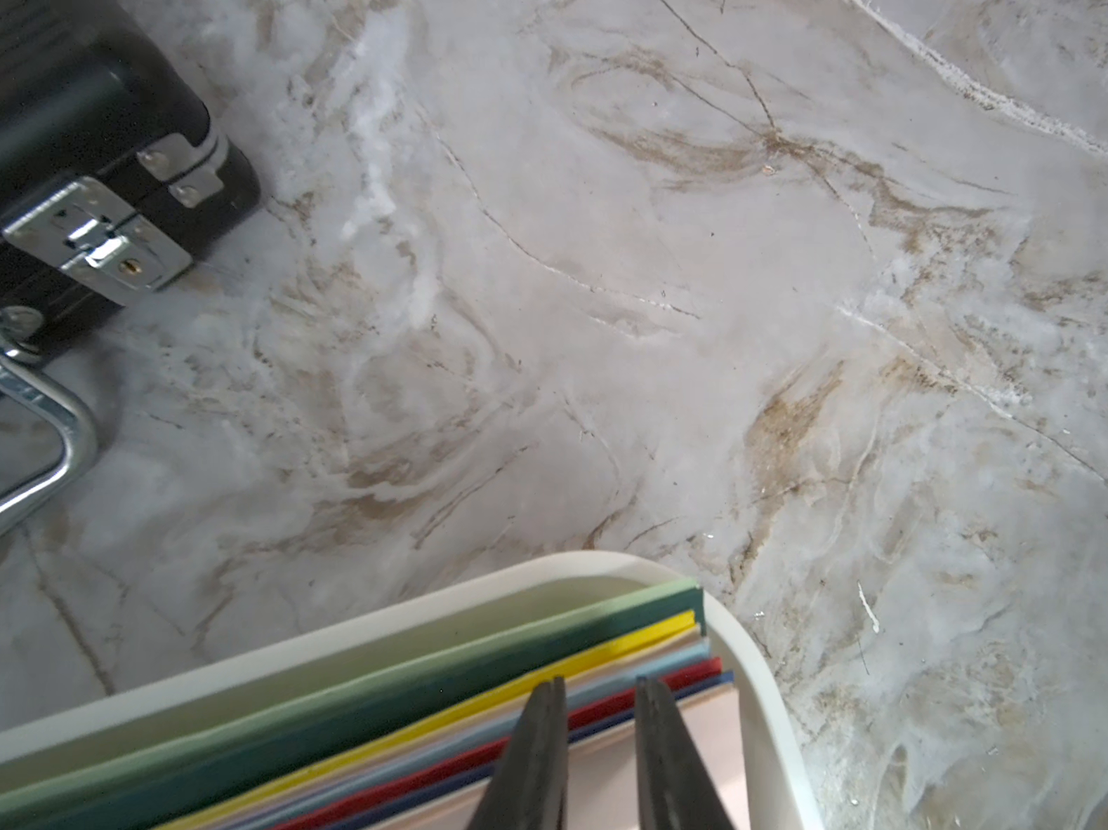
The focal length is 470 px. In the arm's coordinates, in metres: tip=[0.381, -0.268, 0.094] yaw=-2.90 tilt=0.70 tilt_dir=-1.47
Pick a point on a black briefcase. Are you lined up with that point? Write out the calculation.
Black briefcase: pixel (46, 145)
Going straight down, the gripper lands at: (601, 699)
Gap right in the image ≈ -0.146 m
Gap up in the image ≈ 0.129 m
Image right, in the arm's axes = (cos(yaw), sin(yaw)) = (cos(-2.90), sin(-2.90)) = (-0.971, -0.239)
Image up, in the arm's axes = (-sin(yaw), cos(yaw)) = (0.239, -0.971)
Move = gap right × image right + gap up × image up = -0.146 × (-0.971, -0.239) + 0.129 × (0.239, -0.971) = (0.173, -0.090) m
New position = tip + move = (0.381, -0.268) + (0.173, -0.090) = (0.554, -0.358) m
Length of the move = √(0.173² + (-0.090)²) = 0.195 m
Lined up (within 0.02 m)? 0.195 ≥ 0.02, so no
